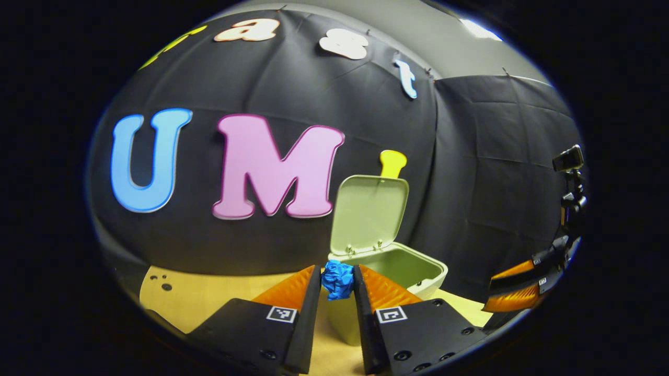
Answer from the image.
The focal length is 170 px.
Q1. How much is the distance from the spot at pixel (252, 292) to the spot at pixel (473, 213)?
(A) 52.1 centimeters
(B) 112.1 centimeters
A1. B

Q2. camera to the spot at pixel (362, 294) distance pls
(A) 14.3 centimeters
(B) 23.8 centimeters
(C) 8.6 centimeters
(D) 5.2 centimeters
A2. C

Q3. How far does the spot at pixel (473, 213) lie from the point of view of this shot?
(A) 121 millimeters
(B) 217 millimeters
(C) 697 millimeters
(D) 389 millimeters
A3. C

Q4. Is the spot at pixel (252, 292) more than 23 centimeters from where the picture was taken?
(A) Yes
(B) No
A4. A

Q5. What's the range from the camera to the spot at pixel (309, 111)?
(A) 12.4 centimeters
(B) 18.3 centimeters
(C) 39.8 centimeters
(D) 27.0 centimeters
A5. C

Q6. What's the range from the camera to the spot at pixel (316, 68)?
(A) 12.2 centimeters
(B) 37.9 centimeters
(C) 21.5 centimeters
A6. B

